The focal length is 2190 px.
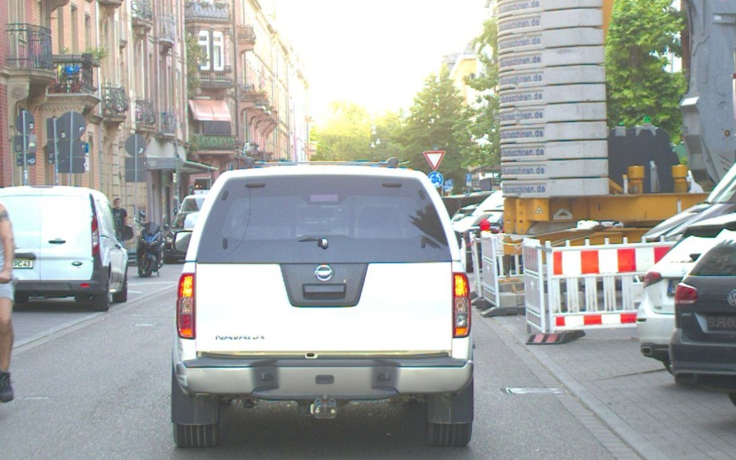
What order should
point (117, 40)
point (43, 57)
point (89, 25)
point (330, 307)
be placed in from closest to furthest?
point (330, 307) < point (43, 57) < point (89, 25) < point (117, 40)

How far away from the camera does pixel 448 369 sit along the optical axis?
1246 centimetres

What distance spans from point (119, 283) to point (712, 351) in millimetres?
17902

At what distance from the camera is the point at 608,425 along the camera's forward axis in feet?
49.6

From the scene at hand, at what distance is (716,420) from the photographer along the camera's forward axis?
595 inches

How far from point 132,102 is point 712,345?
51671mm

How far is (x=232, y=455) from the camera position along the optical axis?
13.3 m

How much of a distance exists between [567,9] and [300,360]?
20.2m

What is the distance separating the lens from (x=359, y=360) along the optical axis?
12.6 metres

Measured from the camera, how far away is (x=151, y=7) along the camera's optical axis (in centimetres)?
7221

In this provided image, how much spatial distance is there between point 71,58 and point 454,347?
125 feet

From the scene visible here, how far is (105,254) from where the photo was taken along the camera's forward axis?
31284 mm

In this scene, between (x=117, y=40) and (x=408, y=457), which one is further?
(x=117, y=40)

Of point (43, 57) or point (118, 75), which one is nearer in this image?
point (43, 57)

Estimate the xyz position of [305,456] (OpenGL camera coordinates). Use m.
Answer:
(-0.38, -1.36, -13.19)

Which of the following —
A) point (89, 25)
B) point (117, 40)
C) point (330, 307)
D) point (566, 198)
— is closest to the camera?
point (330, 307)

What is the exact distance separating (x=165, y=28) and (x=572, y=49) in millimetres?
45043

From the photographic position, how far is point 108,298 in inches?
1255

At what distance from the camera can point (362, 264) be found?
1240 centimetres

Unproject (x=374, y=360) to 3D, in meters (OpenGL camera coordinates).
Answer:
(0.04, -0.74, -12.57)

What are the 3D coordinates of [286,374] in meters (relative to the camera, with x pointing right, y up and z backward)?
(-0.47, -0.82, -12.45)

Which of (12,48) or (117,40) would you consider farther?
(117,40)

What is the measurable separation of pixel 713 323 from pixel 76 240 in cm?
1805
